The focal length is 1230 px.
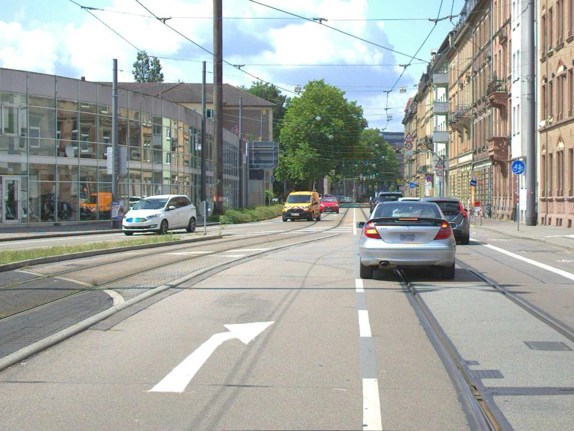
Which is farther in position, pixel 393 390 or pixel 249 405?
pixel 393 390

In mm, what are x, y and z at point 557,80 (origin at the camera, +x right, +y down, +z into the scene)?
(12601, -6226, 57032)

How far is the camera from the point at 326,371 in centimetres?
1096

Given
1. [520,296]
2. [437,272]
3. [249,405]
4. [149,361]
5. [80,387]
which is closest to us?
[249,405]

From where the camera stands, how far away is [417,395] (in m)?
9.73

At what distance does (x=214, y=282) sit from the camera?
2163 centimetres

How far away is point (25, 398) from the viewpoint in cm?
928

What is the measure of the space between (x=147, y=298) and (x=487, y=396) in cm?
918

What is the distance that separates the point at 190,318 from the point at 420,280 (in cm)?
819

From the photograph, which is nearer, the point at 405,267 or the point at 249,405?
the point at 249,405

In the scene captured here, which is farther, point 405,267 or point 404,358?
point 405,267

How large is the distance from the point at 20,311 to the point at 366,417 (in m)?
8.78

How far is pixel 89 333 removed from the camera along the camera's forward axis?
1317 cm

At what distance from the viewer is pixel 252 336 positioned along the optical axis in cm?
1351

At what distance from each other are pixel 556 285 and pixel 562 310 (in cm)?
506

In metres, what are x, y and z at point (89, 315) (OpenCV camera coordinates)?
(-2.50, 1.26, 15.62)

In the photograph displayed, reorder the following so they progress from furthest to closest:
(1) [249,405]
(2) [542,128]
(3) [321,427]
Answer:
(2) [542,128] > (1) [249,405] > (3) [321,427]

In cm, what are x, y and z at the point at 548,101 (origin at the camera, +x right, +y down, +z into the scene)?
(1283, -557, 6009)

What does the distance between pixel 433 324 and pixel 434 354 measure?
2787mm

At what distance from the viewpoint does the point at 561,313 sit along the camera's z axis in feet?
53.9

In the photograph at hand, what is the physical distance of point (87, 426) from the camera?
828 cm

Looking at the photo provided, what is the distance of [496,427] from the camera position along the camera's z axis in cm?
863

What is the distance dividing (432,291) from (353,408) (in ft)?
36.1
